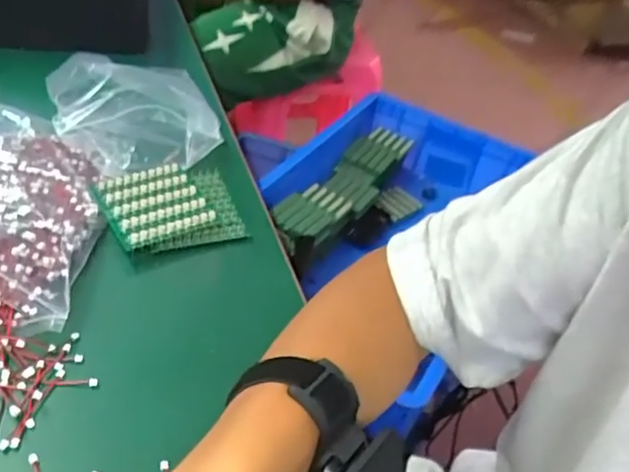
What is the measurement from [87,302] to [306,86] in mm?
1109

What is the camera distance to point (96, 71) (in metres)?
0.492

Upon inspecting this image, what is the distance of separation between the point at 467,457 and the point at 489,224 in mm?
294

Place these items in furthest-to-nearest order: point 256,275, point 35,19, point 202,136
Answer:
point 35,19 > point 202,136 > point 256,275

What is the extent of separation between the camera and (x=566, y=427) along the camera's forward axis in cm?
35.6

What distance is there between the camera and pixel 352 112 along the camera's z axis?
3.912ft

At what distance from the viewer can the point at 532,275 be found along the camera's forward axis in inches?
12.63

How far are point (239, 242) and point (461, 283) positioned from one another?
0.200 m

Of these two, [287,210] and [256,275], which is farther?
[287,210]

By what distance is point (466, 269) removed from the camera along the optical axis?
0.349 meters

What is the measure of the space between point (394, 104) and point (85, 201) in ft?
2.995

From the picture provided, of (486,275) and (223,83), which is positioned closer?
(486,275)

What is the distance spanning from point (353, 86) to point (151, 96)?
1116 millimetres

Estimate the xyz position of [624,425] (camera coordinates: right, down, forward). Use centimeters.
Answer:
(14.6, 9.0, 28.5)

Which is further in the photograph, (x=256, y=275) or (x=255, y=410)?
(x=256, y=275)

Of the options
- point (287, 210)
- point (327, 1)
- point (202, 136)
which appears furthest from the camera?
point (327, 1)

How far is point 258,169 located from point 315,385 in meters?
1.098

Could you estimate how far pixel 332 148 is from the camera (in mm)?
1128

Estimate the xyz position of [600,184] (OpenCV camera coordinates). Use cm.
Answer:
(14.3, -2.6, 30.0)

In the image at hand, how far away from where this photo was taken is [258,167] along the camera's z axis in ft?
4.447

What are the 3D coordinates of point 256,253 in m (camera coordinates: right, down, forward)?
(-0.049, 0.014, 0.483)

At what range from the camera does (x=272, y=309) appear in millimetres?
434

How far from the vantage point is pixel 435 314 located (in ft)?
1.167
